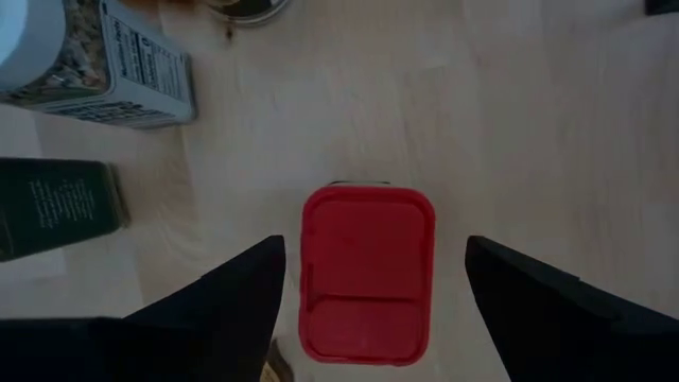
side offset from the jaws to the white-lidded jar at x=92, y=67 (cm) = left by 9.7
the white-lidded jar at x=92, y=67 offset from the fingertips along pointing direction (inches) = 1.2
